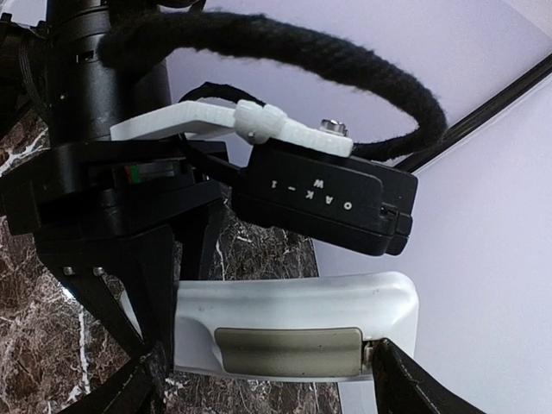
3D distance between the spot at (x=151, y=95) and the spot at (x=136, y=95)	7 mm
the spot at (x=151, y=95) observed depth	103 mm
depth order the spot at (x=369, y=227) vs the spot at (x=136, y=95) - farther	the spot at (x=136, y=95)
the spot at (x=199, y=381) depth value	335 mm
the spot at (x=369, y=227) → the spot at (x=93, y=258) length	90 mm
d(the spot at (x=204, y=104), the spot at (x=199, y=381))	371 mm
